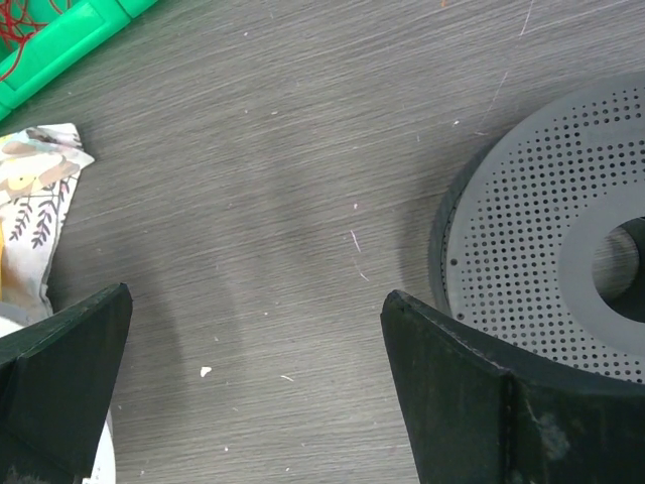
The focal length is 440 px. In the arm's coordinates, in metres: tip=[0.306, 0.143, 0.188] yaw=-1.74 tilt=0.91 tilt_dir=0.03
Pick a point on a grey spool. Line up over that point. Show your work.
Grey spool: at (587, 171)
Going straight down, the gripper lands at: (316, 274)
Gap right in the picture ≈ 0.147 m
Gap up in the picture ≈ 0.058 m
Picture right, in the arm's axes = (cos(yaw), sin(yaw)) = (cos(-1.74), sin(-1.74)) = (-0.168, -0.986)
Picture up, in the arm's axes = (-sin(yaw), cos(yaw)) = (0.986, -0.168)
Move = gap right × picture right + gap up × picture up = 0.147 × (-0.168, -0.986) + 0.058 × (0.986, -0.168) = (0.032, -0.155) m
New position = tip + move = (0.306, 0.143) + (0.032, -0.155) = (0.338, -0.012) m
Length of the move = √(0.032² + (-0.155)²) = 0.158 m
Lined up before the move (within 0.02 m)? 0.158 ≥ 0.02, so no
